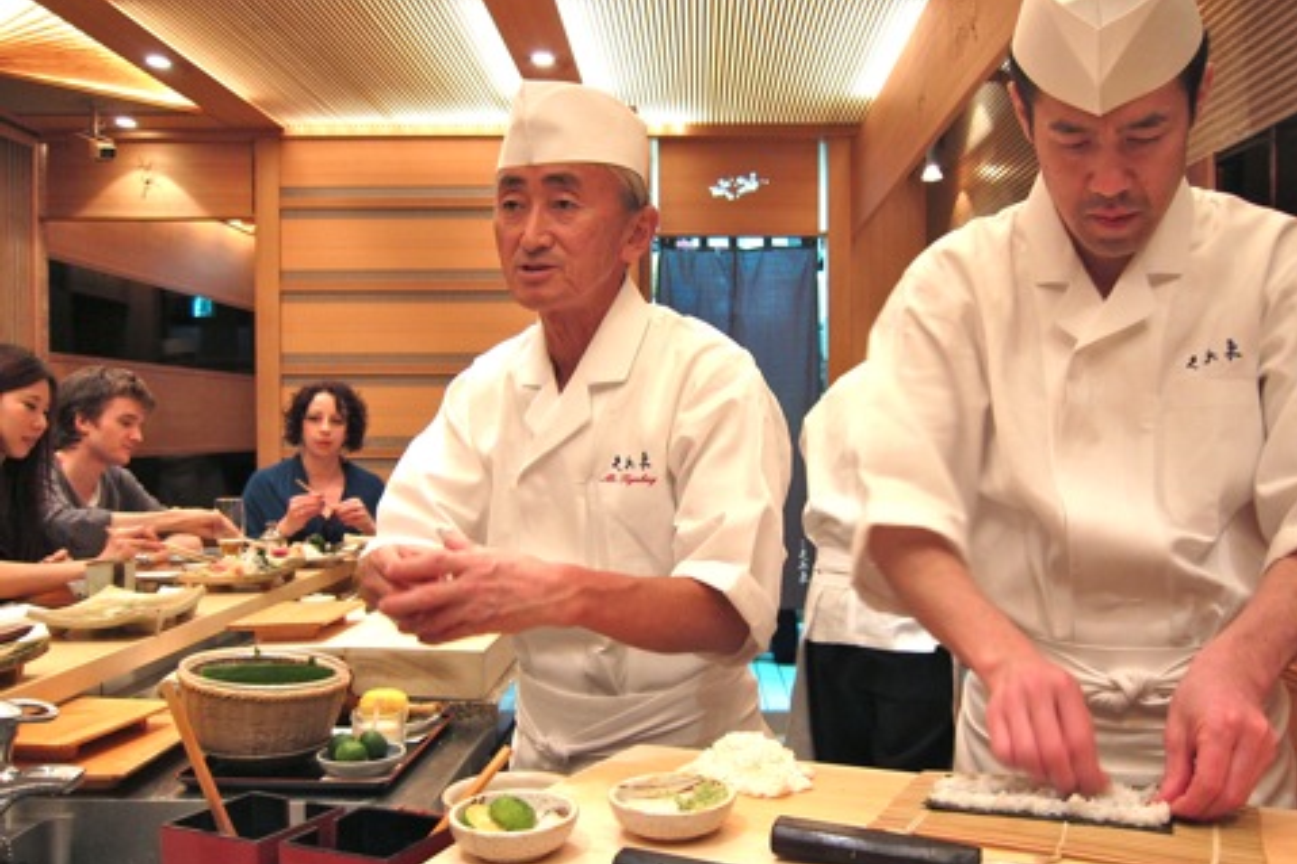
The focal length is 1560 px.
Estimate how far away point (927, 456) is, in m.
1.448
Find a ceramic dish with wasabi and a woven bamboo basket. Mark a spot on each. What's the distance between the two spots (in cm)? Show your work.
Ceramic dish with wasabi: pixel (672, 805), depth ~ 122.2 cm
Woven bamboo basket: pixel (261, 705), depth ~ 171.5 cm
Difference across the image ~ 46.7 cm
Depth difference = 171.5 - 122.2 = 49.3 cm
Distance = sqrt(difference across the image**2 + depth difference**2) = sqrt(46.7**2 + 49.3**2) = 67.9 cm
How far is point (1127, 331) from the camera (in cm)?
144.2
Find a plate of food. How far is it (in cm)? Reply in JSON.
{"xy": [120, 610], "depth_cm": 240.6}
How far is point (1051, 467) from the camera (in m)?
1.443
